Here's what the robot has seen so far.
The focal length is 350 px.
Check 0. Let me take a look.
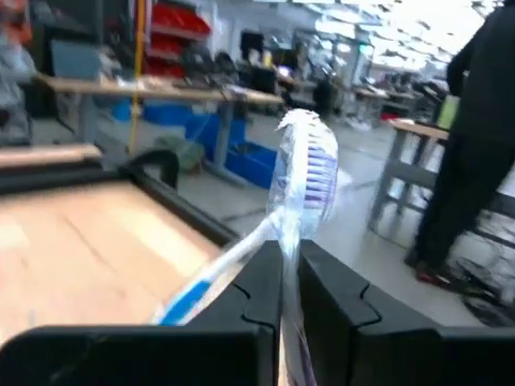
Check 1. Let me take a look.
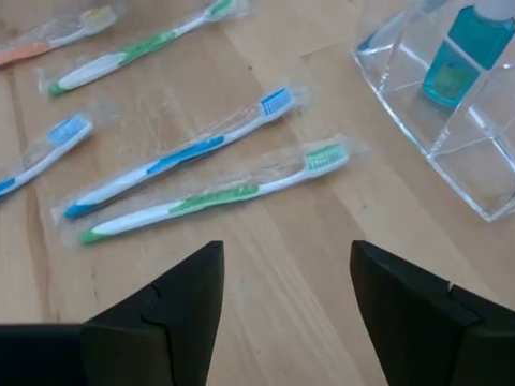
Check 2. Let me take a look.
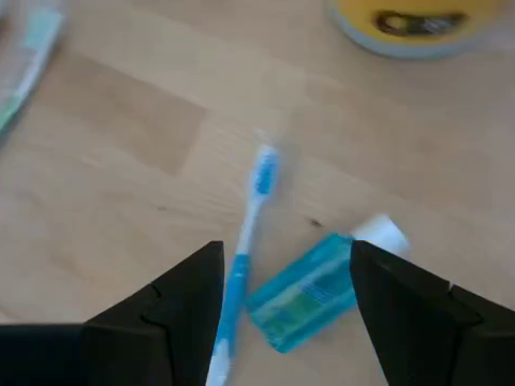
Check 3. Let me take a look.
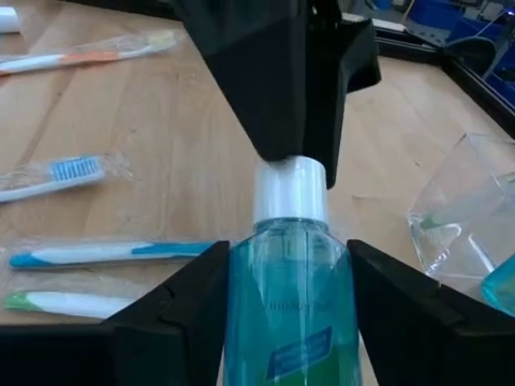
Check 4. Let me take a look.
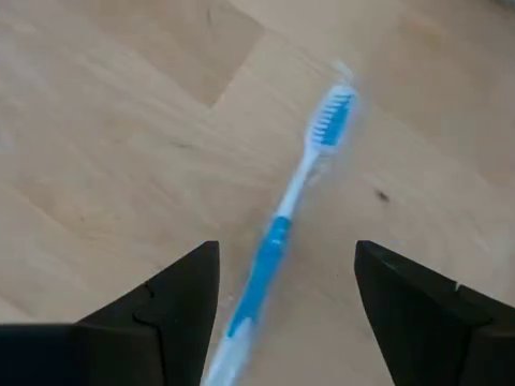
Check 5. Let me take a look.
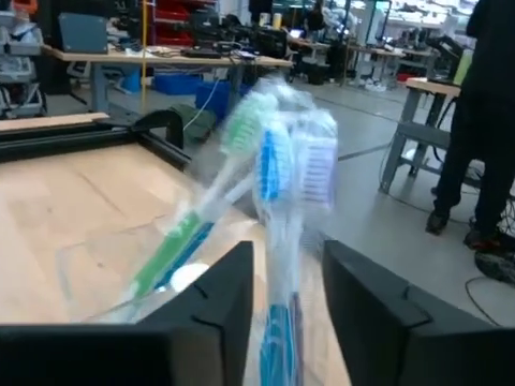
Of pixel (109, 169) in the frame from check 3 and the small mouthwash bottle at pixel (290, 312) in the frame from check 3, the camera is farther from pixel (109, 169) in the frame from check 3.
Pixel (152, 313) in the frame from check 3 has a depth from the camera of 61 mm.
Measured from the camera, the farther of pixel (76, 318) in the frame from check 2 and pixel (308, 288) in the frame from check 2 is pixel (76, 318) in the frame from check 2.
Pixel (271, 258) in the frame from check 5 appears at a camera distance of 134 mm.
